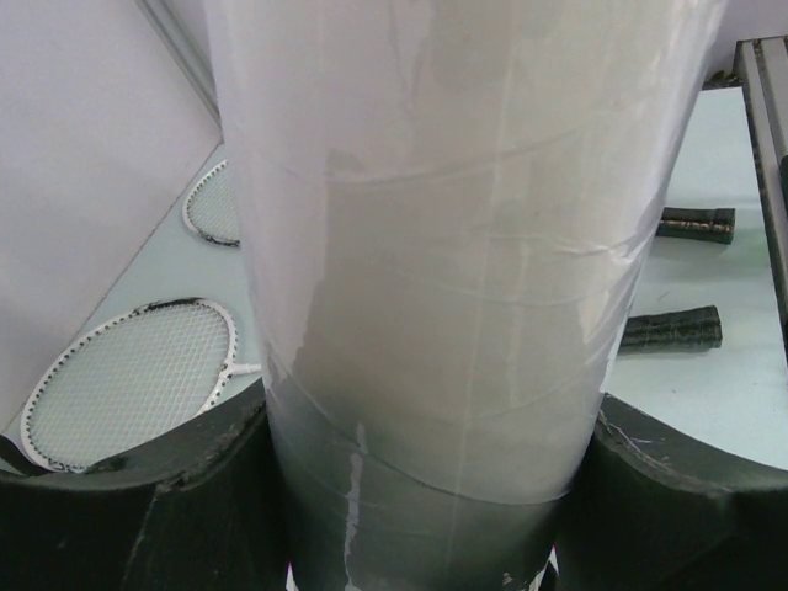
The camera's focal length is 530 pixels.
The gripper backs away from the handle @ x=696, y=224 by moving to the left.
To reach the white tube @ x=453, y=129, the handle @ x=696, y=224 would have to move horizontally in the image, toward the left.
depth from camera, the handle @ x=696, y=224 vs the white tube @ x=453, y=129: farther
